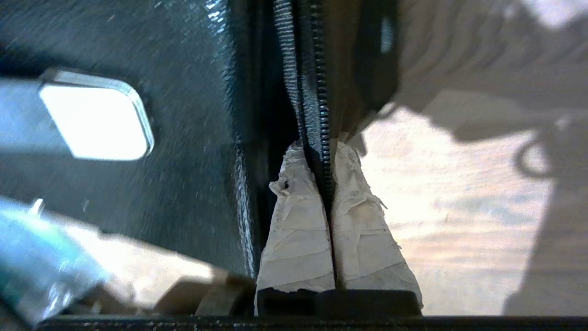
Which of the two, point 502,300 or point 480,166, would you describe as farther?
point 502,300

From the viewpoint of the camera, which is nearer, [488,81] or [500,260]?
[488,81]

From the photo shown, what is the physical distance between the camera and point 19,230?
1.601 feet

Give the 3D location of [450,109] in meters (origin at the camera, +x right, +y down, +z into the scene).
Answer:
(0.136, -0.049, 0.258)

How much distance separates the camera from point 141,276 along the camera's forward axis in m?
0.568

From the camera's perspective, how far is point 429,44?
22.9 centimetres

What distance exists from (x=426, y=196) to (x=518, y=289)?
200mm

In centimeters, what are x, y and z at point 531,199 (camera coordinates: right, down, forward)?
(23.6, 3.5, 29.1)

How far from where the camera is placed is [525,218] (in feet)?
1.005

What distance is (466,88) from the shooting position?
0.803 ft

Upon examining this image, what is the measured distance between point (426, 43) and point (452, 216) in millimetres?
197

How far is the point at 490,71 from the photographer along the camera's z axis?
0.233 metres

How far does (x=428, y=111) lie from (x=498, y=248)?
0.201 m

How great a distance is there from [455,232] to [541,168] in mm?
112

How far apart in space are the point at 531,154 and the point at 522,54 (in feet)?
0.315

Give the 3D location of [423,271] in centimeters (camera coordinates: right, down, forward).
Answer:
(17.2, 14.5, 39.4)

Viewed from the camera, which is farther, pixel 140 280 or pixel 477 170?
pixel 140 280

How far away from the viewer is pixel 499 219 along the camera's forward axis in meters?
0.315

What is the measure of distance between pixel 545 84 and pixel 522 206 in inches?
5.14

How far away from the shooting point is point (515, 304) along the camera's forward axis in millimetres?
392

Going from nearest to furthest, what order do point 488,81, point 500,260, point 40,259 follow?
point 488,81 < point 500,260 < point 40,259

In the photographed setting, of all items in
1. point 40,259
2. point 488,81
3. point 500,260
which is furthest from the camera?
point 40,259

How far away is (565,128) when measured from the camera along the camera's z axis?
246 mm
